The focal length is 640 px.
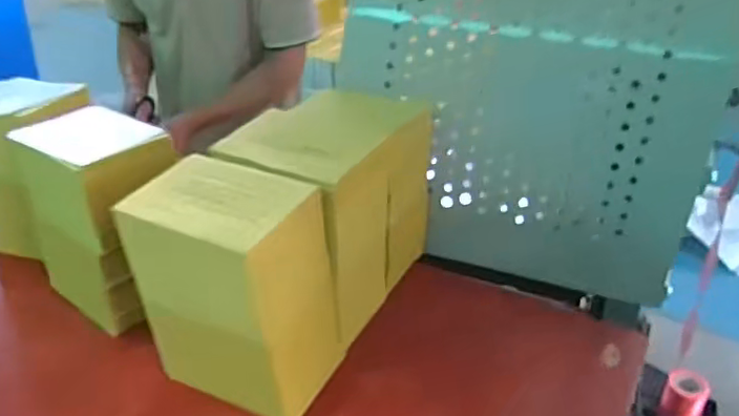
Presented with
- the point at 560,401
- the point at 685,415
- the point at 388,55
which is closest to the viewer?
the point at 560,401

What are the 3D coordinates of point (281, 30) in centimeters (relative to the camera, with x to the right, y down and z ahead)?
(-17.0, -34.3, 124.2)

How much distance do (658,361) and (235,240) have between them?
125.3 centimetres

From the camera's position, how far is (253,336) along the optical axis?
60.6 cm

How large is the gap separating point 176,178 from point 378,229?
0.235m

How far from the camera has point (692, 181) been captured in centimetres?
73.8

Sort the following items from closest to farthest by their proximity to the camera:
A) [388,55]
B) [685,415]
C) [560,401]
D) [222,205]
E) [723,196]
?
[222,205] → [560,401] → [388,55] → [723,196] → [685,415]

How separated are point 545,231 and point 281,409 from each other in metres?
0.402

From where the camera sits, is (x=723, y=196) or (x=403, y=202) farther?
(x=723, y=196)

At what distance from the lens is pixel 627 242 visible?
2.518 ft

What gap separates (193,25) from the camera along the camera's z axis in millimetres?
1205

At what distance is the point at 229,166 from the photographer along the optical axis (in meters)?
0.648

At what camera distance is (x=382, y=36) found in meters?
0.818

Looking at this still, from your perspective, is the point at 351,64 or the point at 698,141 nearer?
the point at 698,141

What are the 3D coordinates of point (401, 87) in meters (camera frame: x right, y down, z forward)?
(0.041, -0.156, 0.832)

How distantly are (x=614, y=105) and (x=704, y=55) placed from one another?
0.344 ft

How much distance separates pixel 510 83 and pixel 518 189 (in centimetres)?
13.4

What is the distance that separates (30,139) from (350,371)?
45.1 cm

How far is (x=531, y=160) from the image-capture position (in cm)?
80.1

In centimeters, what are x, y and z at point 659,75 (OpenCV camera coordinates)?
(32.5, -14.9, 72.0)

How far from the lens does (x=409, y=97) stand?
32.74 inches

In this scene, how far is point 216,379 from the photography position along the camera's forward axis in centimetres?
65.9

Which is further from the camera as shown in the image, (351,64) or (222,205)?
(351,64)
